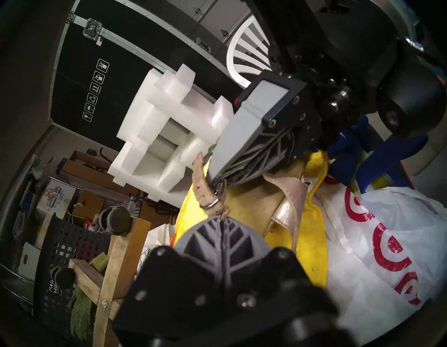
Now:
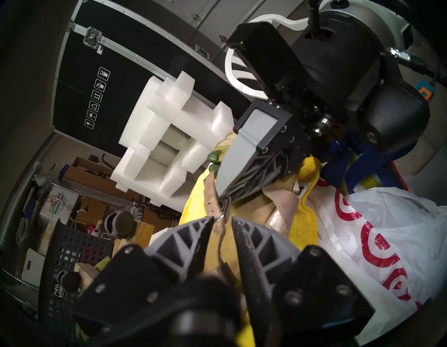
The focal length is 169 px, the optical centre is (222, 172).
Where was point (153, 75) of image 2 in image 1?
[153, 67]
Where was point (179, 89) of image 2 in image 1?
[179, 82]
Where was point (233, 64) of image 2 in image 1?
[235, 57]
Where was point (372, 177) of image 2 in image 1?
[383, 177]
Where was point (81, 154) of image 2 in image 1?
[79, 148]
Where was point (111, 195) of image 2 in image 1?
[109, 189]
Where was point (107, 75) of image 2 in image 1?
[106, 67]
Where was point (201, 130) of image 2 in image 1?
[201, 125]
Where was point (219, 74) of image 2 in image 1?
[221, 67]
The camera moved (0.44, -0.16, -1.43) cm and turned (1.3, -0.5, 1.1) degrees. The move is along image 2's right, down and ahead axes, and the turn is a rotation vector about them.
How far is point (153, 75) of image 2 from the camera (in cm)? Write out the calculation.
Same point in image 1: (153, 67)
Lens distortion: too large to triangulate
Depth ~ 92.3 cm
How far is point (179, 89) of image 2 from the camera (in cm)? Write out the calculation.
Same point in image 1: (179, 82)
Lens distortion: small
Without the rotation = (179, 82) rotated by (-1.3, 0.5, -1.1) degrees = (179, 88)
Parallax in y = 88 - 89 = -1 px, too small to triangulate
Depth ~ 74.4 cm
